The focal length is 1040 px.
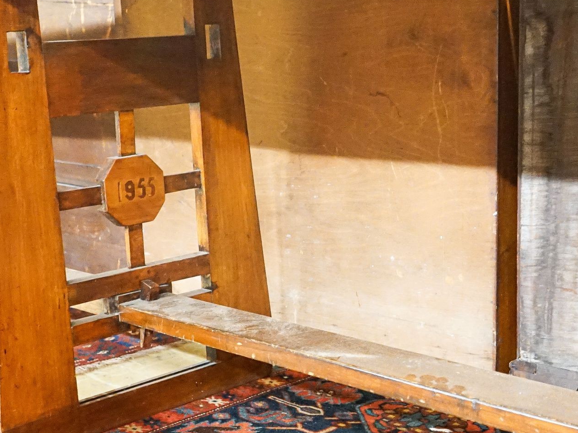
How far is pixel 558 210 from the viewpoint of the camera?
2.04 metres

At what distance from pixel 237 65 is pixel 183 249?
30.0 inches

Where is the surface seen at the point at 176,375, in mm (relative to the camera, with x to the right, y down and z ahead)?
(-248, 353, 2300)

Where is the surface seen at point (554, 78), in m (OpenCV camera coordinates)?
(0.51, -0.26, 2.01)

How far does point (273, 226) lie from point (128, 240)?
455 millimetres

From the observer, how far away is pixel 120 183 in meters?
2.17

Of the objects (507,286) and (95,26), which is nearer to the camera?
(507,286)

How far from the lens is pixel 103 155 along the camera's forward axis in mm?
3120

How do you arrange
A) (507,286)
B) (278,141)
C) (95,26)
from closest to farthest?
(507,286)
(278,141)
(95,26)

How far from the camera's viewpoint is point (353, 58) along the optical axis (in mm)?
2317

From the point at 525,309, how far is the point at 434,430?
31 cm

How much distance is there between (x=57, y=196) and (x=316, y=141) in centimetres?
63

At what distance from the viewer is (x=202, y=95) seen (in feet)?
7.46

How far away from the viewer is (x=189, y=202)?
9.33ft

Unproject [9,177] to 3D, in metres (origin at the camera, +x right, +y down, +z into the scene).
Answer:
(-0.53, -0.07, 2.02)

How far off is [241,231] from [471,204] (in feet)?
1.75

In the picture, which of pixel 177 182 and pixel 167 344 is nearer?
pixel 177 182

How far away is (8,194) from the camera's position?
202 cm

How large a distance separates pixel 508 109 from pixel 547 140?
0.10 meters

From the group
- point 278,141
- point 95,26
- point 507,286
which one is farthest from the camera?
point 95,26

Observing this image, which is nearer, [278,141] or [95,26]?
[278,141]

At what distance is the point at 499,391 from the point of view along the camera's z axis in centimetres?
154

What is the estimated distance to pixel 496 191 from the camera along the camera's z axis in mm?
2083
